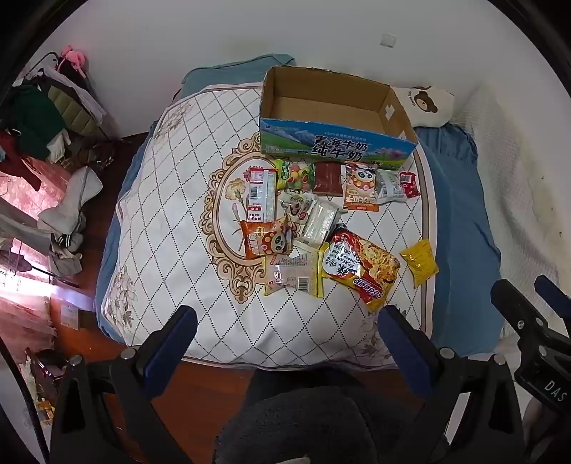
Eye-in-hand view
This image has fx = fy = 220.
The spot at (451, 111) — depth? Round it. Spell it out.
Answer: Ninety-one centimetres.
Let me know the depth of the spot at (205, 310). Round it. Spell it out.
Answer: Forty-two centimetres.
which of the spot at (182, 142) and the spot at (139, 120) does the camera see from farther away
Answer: The spot at (139, 120).
